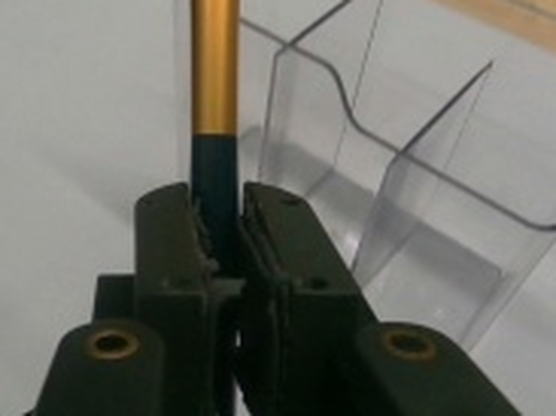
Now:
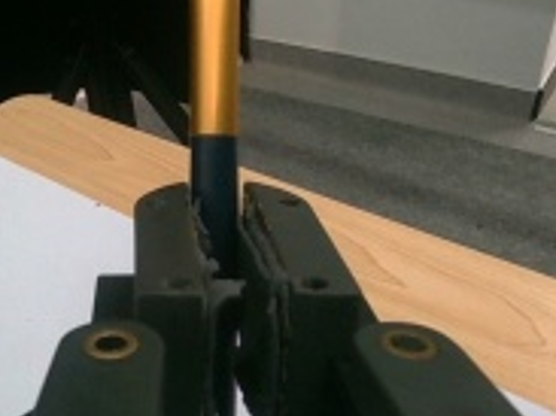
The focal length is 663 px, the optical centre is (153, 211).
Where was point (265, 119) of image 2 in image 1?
out of view
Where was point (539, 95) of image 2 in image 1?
out of view
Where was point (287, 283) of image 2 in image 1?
on the gripper
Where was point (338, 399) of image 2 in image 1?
on the gripper
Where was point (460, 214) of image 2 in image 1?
hidden
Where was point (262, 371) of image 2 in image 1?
on the gripper
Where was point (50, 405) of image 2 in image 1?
on the gripper
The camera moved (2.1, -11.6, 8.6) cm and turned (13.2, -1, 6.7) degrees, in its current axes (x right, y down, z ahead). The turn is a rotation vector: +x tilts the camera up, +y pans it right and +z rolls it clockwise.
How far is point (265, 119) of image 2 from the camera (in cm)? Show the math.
In image 1: out of view, so can't triangulate
Estimated depth: about 168.5 cm
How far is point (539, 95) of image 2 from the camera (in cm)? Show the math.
In image 1: out of view, so can't triangulate
Estimated depth: about 150.6 cm
